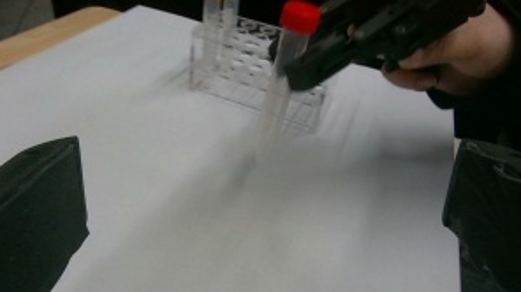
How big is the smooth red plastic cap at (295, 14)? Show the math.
True size ≈ 2.1 cm
Edge pixels: (282, 10), (318, 21)
Size in pixels = √((318 − 282)² + (21 − 10)²) = 38 px
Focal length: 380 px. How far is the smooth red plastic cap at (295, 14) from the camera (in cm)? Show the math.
Distance = focal length × true size / size in pixels = 380 × 2.1 / 38 = 21.0 cm
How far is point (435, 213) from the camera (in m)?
0.33
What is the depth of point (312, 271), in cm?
27.0
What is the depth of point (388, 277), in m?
0.27
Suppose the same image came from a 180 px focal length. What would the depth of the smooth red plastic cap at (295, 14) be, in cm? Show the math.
Distance = focal length × true size / size in pixels = 180 × 2.1 / 38 = 9.9 cm
